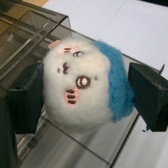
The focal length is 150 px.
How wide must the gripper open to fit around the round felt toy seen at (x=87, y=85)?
It's about 5.5cm across.
